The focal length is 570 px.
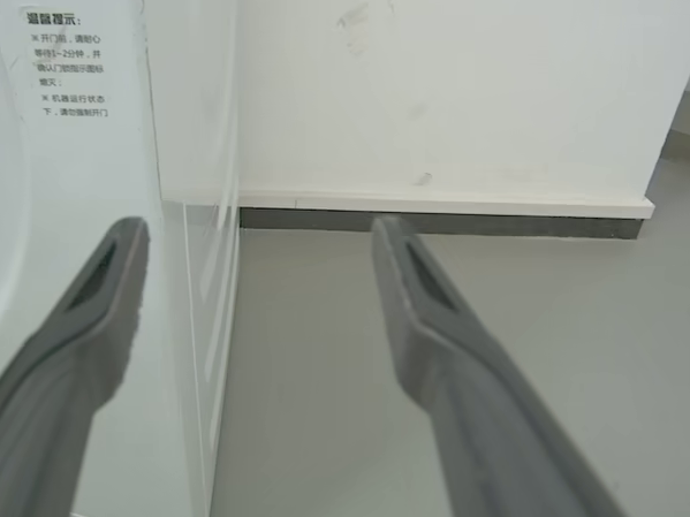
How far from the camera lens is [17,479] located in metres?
0.06

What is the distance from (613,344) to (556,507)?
2.776 ft

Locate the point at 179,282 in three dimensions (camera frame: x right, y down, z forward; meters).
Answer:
(-0.098, 0.014, 0.330)

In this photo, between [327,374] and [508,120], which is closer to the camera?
[327,374]

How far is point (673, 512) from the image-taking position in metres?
0.65

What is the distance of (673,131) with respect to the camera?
130.0 cm

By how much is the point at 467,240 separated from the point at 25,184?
32.95 inches

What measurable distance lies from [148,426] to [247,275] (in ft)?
1.76

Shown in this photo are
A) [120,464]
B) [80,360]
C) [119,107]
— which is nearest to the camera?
[80,360]

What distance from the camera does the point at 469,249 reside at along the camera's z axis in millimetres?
992

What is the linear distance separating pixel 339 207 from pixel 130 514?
62.0 centimetres

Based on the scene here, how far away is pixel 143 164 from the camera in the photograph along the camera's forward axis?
0.837 feet

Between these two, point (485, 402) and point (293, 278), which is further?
point (293, 278)

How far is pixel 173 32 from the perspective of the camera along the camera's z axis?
280mm

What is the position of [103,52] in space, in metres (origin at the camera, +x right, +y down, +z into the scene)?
(-0.101, -0.087, 0.221)

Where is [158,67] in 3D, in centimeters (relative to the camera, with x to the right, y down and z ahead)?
(-8.7, -9.0, 25.0)

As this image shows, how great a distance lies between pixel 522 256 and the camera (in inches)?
39.02

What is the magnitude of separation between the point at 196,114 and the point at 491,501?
1.113 ft

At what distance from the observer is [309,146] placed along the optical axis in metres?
0.90

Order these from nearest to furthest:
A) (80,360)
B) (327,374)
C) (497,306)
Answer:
(80,360) < (327,374) < (497,306)

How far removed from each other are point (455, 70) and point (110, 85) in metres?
0.70

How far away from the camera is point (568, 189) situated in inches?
38.48
